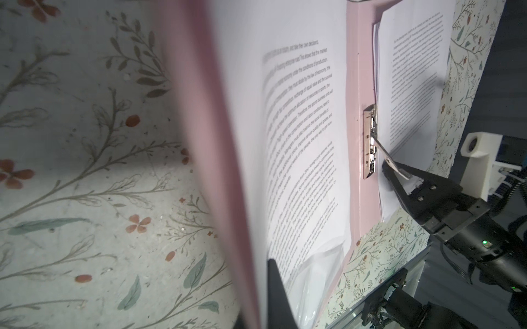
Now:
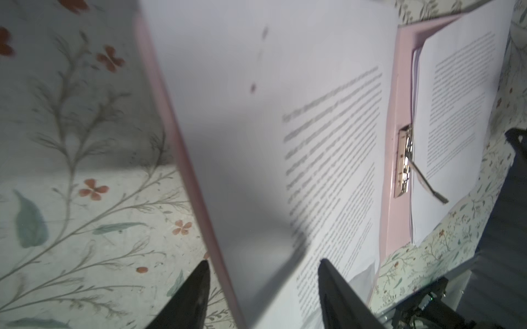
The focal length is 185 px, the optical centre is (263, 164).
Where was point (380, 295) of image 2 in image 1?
[351, 290]
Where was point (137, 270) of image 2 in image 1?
[76, 279]
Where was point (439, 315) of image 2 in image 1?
[401, 303]
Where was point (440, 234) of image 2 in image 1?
[401, 228]
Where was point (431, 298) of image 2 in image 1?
[394, 288]
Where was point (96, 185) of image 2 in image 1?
[15, 168]
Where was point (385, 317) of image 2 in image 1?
[356, 312]
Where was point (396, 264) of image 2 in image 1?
[365, 258]
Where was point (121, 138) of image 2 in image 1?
[54, 109]
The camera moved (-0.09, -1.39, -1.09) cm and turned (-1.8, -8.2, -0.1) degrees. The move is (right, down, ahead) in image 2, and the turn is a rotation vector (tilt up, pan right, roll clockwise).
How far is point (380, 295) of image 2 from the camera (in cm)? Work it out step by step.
In image 1: (351, 290)
Lens distortion: small, but non-square pixels can throw off triangulation
Estimated depth ≈ 34.2 cm
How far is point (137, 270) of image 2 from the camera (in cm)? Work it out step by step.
In image 1: (76, 279)
Lens distortion: small, but non-square pixels can throw off triangulation
Estimated depth ≈ 14.3 cm
